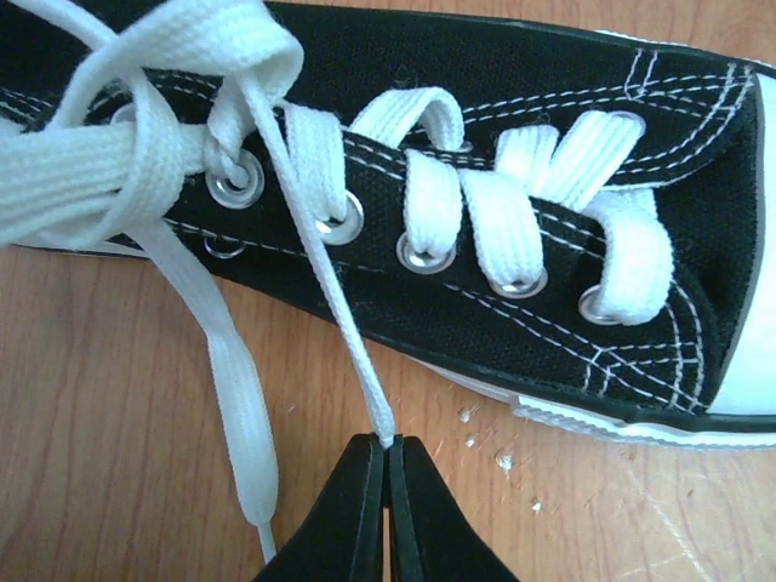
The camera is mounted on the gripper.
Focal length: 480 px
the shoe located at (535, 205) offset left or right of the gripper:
1 inch right.
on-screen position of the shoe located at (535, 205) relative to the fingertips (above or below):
Above.
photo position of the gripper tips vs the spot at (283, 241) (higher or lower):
Lower.
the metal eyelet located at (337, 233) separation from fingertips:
2 inches.
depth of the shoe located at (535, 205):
3 inches.
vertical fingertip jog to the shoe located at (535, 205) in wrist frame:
2 inches up.
